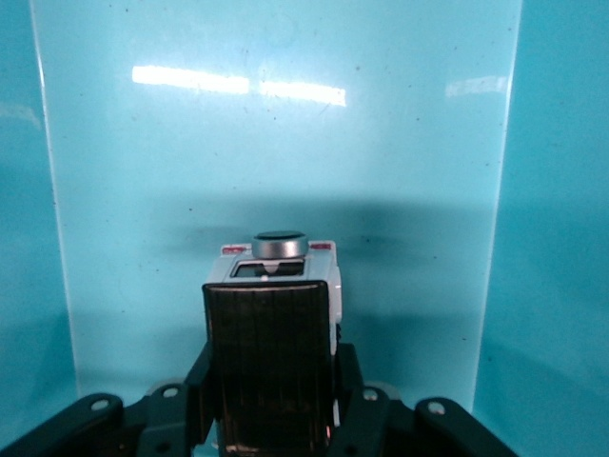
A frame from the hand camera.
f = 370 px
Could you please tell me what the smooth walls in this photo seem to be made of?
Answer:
Shiny plastic
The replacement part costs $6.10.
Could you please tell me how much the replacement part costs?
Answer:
The replacement part costs $6.10.
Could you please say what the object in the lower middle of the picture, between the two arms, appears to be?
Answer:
It appears to be a white toy vehicle, like a jeep, with a dark top and a round silver part at its end.
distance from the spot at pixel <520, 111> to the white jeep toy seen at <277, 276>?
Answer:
13.4 cm
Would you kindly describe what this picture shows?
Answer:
A black gripper reaches into a light blue bin, with what looks like a white toy vehicle with a dark top between its fingers.
